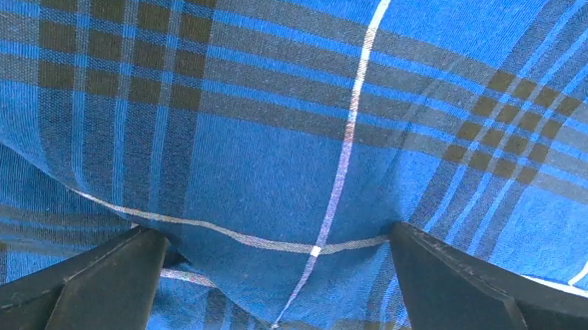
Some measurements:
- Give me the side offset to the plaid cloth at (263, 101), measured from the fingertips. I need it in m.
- My estimate is 0.004 metres left.
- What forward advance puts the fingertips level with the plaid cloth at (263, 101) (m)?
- Still 0.010 metres.
